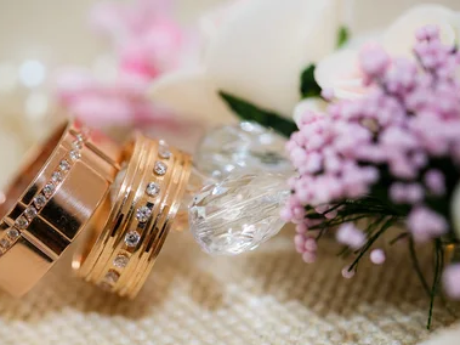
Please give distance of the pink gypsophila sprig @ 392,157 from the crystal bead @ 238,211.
The distance is about 1.2 in.

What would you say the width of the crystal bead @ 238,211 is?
About 0.4 in.

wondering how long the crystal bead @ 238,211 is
Somewhere around 0.6 in.

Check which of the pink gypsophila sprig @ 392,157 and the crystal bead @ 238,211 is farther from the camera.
The crystal bead, I'd say.

